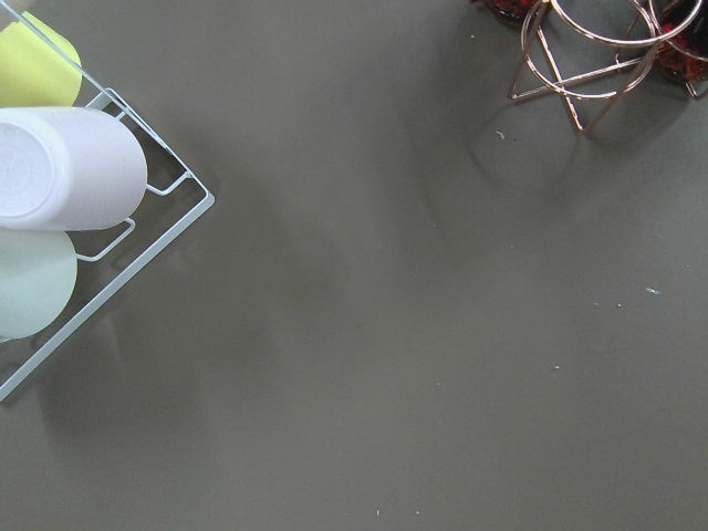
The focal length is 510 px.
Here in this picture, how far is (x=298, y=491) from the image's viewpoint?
0.355 m

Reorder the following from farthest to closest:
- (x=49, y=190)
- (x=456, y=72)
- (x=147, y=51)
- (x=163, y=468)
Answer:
(x=147, y=51), (x=456, y=72), (x=163, y=468), (x=49, y=190)

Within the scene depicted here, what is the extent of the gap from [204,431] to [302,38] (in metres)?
0.315

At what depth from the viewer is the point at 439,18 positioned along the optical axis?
411mm

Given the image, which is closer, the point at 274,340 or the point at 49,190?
the point at 49,190

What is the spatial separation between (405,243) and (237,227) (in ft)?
0.423

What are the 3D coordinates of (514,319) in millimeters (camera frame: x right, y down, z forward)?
(113, 36, 363)

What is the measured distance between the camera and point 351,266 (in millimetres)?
381

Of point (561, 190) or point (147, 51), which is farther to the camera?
point (147, 51)

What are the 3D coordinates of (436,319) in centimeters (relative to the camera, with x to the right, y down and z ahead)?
(5.9, 3.6, 36.8)

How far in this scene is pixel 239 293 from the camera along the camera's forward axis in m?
0.385

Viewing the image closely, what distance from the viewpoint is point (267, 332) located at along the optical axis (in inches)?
14.86

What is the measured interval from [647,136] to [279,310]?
30.1cm

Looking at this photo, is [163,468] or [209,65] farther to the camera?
[209,65]

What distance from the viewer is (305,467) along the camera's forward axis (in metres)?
0.358

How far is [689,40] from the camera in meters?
0.341

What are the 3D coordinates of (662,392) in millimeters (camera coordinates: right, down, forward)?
(207, 83, 346)

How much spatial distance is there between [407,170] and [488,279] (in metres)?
0.101

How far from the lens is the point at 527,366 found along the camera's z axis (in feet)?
1.171

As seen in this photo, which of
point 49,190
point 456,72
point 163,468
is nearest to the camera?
point 49,190

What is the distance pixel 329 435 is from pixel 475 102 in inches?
10.66

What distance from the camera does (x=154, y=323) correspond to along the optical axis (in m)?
0.386

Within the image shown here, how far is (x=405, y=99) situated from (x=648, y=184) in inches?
7.47
